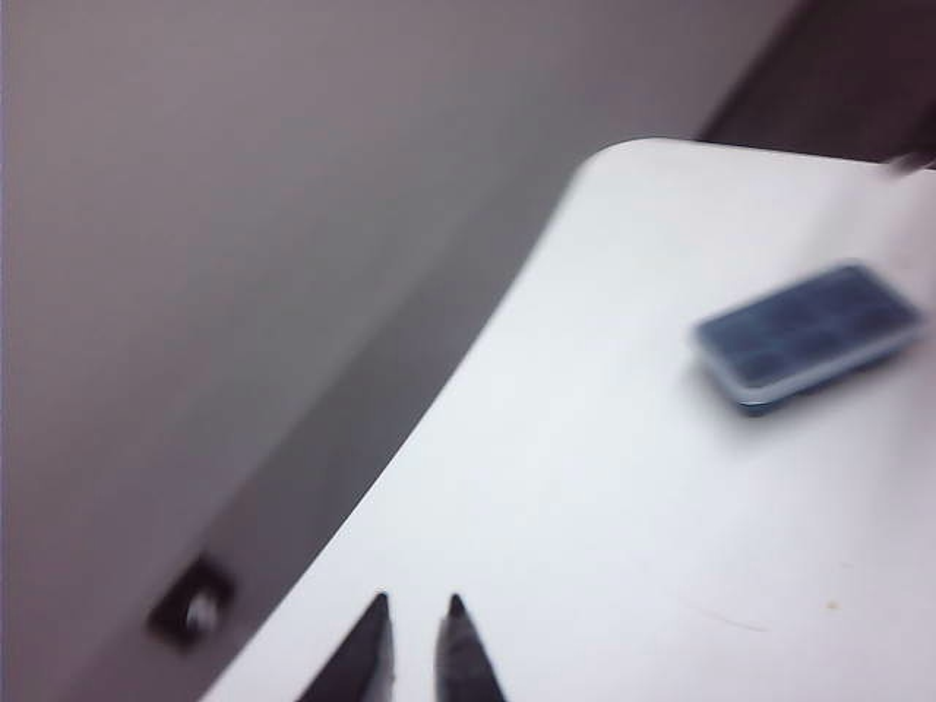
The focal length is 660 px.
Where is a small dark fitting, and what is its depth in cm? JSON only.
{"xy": [192, 606], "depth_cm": 74.9}
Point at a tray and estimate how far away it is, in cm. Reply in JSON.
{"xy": [808, 334], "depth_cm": 38.2}
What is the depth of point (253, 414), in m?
0.738
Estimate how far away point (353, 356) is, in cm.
83.5
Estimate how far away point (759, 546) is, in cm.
34.0
